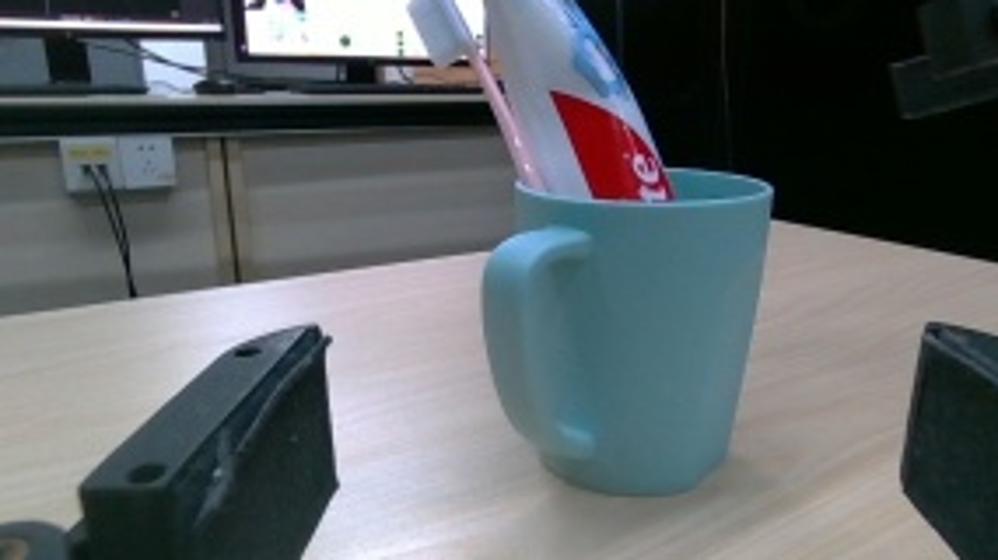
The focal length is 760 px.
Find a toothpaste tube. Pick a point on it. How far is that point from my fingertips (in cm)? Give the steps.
Where the fingertips would meet: pixel (608, 369), depth ≈ 11.4 cm
Toothpaste tube: pixel (583, 124), depth ≈ 25.6 cm
Ahead = object depth - fingertip depth = 25.6 - 11.4 = 14.2 cm
Right of the fingertips ≈ 0.4 cm
Down from the fingertips ≈ -7.3 cm
Total distance = √(ahead² + right² + down²) = √(14.2² + 0.4² + (-7.3)²) = 16.0 cm
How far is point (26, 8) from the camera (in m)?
1.433
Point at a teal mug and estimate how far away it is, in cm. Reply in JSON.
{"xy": [621, 278], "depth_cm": 22.8}
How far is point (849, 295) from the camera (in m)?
0.494
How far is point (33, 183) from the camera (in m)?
1.216
